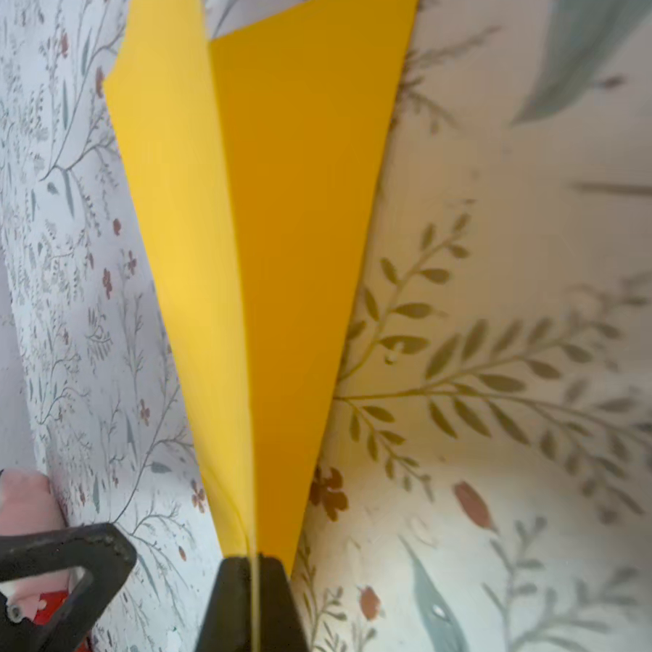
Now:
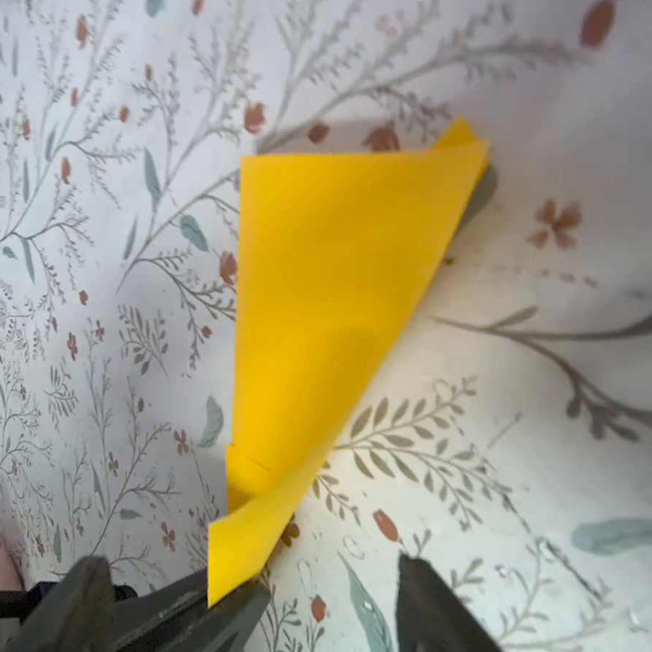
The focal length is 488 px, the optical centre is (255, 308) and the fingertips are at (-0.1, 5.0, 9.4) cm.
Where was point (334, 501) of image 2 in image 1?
[397, 467]
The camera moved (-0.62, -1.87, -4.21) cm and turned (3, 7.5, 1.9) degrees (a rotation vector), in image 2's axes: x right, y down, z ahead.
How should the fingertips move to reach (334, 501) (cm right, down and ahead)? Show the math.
Same point in image 1: (397, 467)
Lens distortion: small, but non-square pixels can throw off triangulation
Depth ~ 16.3 cm
Right of the camera ~ 2.7 cm
Down from the camera ~ 6.1 cm
From the fingertips = (right, down, depth) - fingertips = (2.7, 6.1, 16.3) - (-0.1, 5.0, 9.4) = (2.8, 1.1, 6.9) cm
Is that point where the fingertips would close? no
